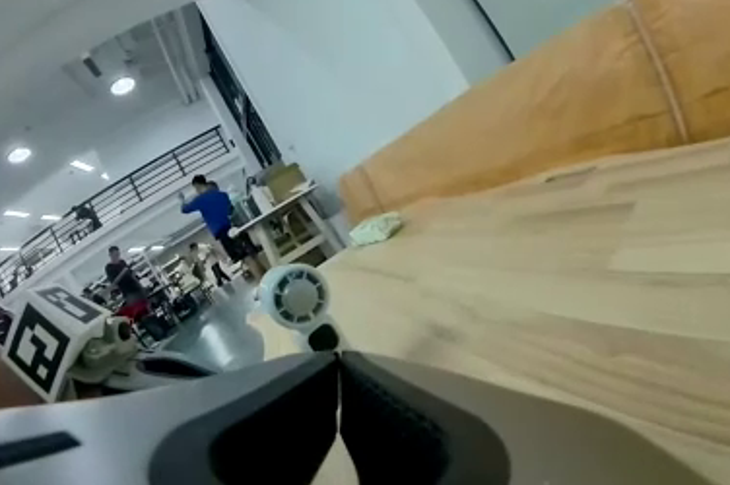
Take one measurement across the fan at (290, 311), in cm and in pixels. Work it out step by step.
Physical size ≈ 5.1 cm
Opposite edges: (271, 316), (326, 303)
Size in pixels = sqrt((326 - 271)^2 + (316 - 303)^2) = 57 px
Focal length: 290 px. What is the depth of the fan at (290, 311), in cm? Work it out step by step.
Depth = focal length * physical size / size in pixels = 290 * 5.1 / 57 = 25.9 cm
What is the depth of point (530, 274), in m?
0.332
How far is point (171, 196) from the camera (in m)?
4.963
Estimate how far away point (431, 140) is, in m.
0.923
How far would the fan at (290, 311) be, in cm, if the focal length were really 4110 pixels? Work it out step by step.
Depth = focal length * physical size / size in pixels = 4110 * 5.1 / 57 = 367.7 cm
